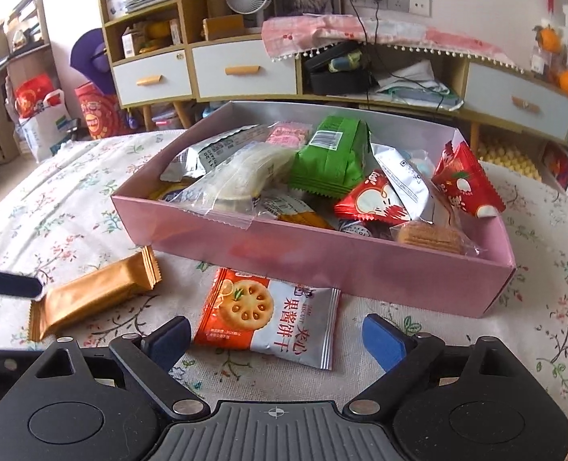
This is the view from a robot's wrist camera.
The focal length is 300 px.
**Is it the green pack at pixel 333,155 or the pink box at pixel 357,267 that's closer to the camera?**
The pink box

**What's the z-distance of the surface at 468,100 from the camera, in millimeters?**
763 millimeters

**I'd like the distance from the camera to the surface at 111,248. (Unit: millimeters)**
204 millimeters

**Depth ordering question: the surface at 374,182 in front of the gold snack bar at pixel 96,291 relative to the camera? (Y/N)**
N

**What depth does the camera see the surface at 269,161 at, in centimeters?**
19.5 centimeters

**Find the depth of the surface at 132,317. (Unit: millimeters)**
157 millimeters

